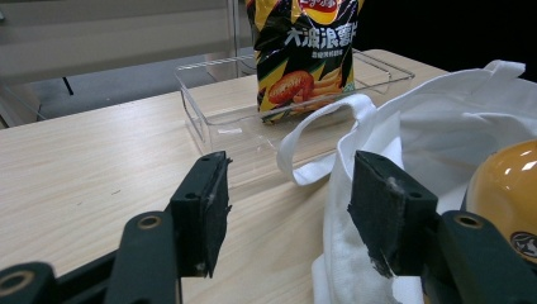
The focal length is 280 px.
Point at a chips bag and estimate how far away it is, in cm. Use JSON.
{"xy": [303, 28], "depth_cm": 29.7}
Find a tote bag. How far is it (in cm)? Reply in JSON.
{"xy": [465, 115], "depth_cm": 25.4}
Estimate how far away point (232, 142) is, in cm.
25.8
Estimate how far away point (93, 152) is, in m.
0.33
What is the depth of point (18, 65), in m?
1.15
